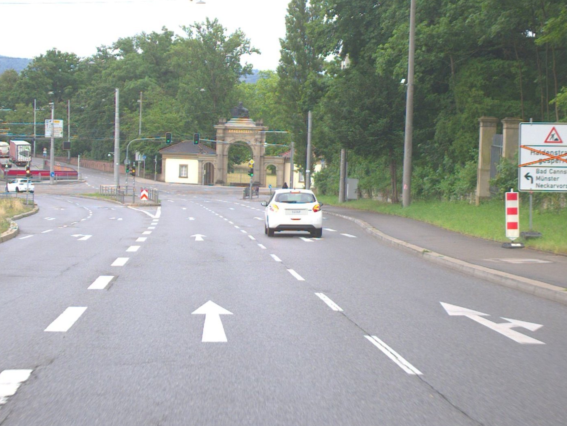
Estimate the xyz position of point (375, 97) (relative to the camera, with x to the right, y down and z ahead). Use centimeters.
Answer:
(512, -638, 7781)

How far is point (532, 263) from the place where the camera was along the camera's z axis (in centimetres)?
2674

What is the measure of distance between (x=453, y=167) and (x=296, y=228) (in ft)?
93.9

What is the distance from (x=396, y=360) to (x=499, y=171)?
47845 millimetres

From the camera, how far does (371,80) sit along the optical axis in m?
77.9

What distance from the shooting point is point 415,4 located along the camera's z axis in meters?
74.9

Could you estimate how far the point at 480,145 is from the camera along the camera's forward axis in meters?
69.9

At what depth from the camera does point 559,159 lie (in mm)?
32817

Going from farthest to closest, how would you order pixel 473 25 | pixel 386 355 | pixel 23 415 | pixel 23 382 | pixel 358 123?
pixel 358 123 → pixel 473 25 → pixel 386 355 → pixel 23 382 → pixel 23 415

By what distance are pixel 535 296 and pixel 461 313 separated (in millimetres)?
3339

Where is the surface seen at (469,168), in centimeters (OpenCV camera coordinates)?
(913, -217, 6865)

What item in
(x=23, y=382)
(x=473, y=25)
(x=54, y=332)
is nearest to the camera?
(x=23, y=382)

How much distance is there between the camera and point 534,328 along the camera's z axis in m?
15.7

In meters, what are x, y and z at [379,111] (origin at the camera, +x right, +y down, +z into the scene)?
(5.34, -5.60, 77.64)

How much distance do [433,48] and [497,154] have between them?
36.7 feet

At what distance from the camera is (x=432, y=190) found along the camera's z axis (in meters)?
72.5

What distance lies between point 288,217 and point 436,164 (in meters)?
38.9

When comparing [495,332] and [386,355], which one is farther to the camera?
[495,332]

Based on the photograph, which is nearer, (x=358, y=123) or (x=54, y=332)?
(x=54, y=332)

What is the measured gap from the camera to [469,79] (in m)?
72.7

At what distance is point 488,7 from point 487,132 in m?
6.28

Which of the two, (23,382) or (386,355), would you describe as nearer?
(23,382)

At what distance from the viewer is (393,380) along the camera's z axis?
11.2 m
